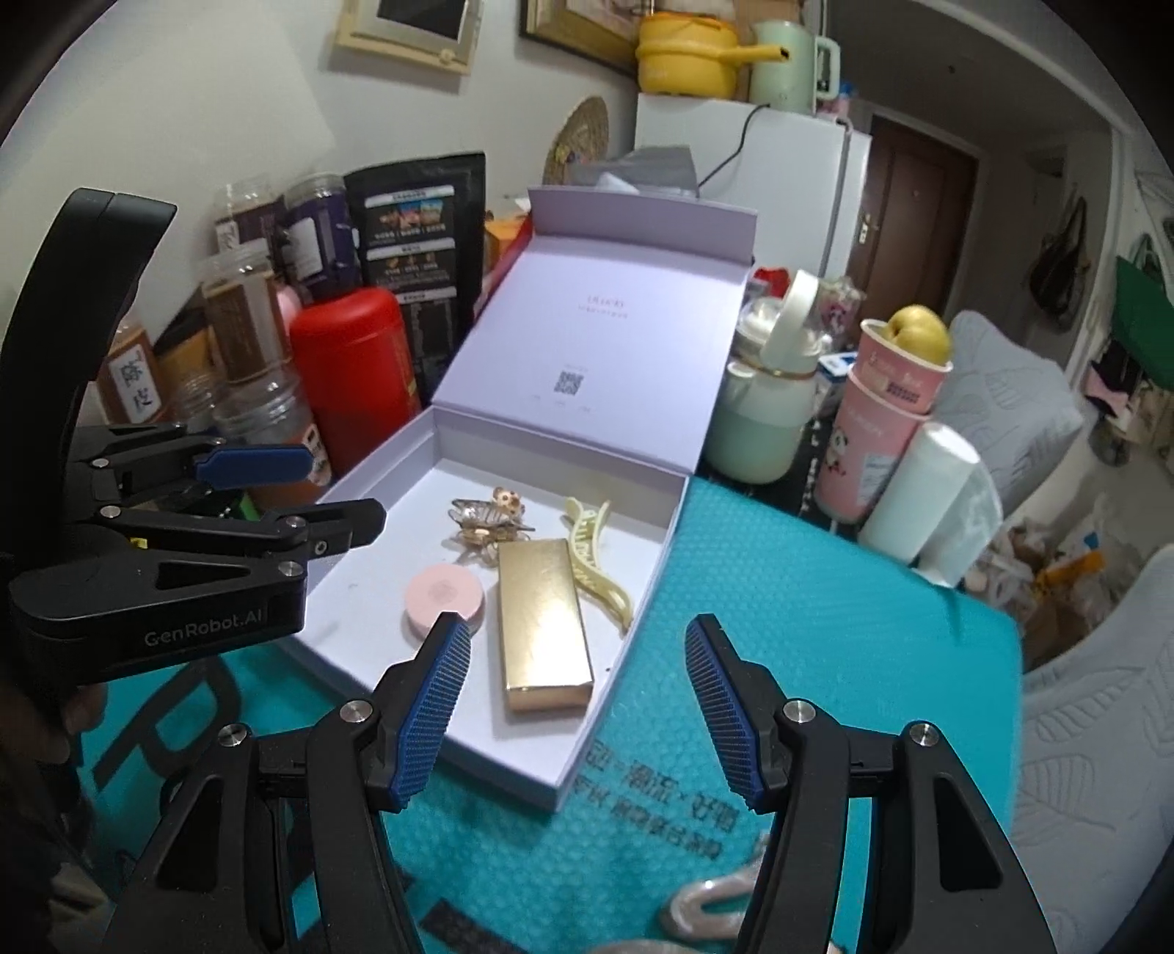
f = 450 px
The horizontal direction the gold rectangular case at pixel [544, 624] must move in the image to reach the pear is right.
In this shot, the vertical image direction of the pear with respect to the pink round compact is up.
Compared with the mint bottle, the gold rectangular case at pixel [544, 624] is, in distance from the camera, closer.
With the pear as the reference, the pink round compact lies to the left in the picture.
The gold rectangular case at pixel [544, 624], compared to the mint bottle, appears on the left side in the image.
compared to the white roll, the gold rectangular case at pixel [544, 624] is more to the left in this shot.
